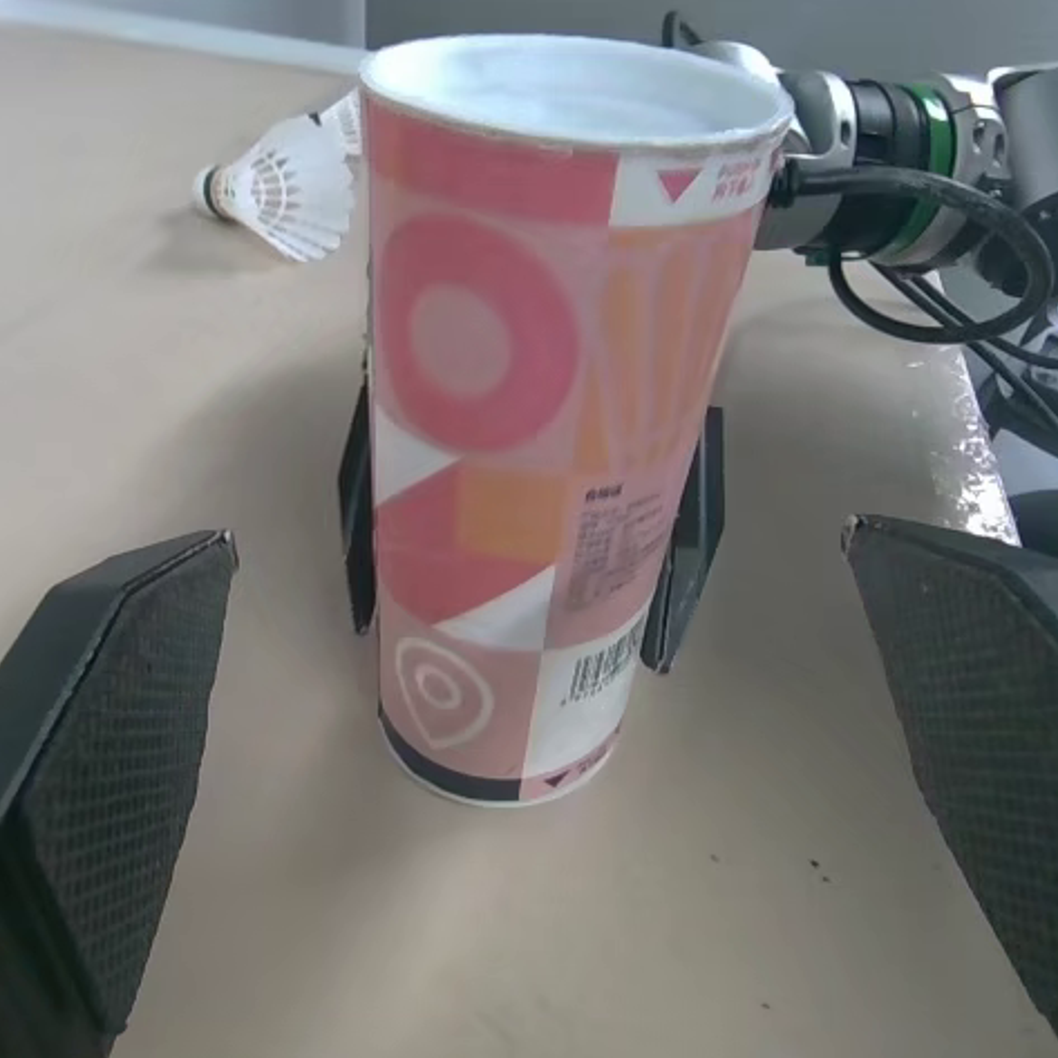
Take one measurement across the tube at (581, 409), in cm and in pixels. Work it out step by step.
True span ≈ 15.6 cm
Edge pixels: (571, 38), (591, 774)
Span in the image = √((591 - 571)² + (774 - 38)²) = 736 px
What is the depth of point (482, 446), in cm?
14.7
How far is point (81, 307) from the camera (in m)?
0.384
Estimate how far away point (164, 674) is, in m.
0.078
